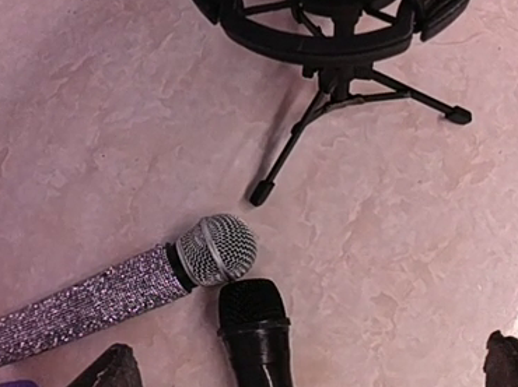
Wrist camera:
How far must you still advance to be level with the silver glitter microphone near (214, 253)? approximately 186mm
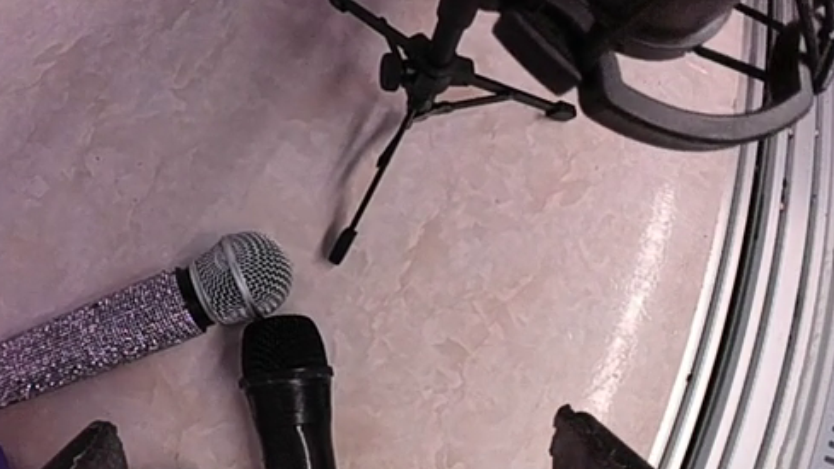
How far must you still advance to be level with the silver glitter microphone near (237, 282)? approximately 184mm
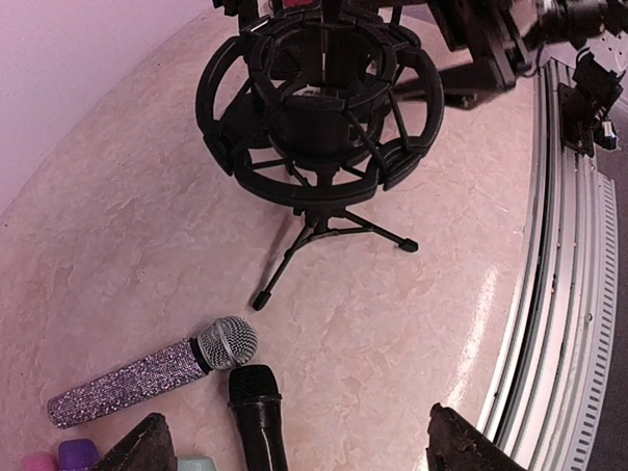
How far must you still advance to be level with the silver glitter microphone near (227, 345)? approximately 186mm
